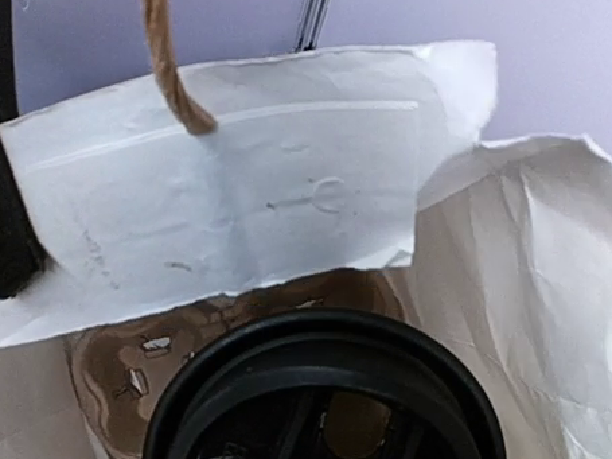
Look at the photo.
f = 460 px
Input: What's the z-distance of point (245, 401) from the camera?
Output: The depth of point (245, 401) is 3.3 inches.
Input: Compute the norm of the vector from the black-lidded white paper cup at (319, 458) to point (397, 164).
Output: The black-lidded white paper cup at (319, 458) and point (397, 164) sit about 2.4 inches from each other.
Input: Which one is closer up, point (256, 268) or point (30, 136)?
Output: Between point (256, 268) and point (30, 136), the lens is nearest to point (30, 136).
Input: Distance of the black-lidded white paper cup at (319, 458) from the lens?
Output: The camera is separated from the black-lidded white paper cup at (319, 458) by 3.4 inches.
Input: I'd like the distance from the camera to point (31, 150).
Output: From the lens, point (31, 150) is about 3.1 inches away.
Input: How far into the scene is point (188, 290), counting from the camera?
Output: The estimated depth of point (188, 290) from the camera is 3.9 inches.
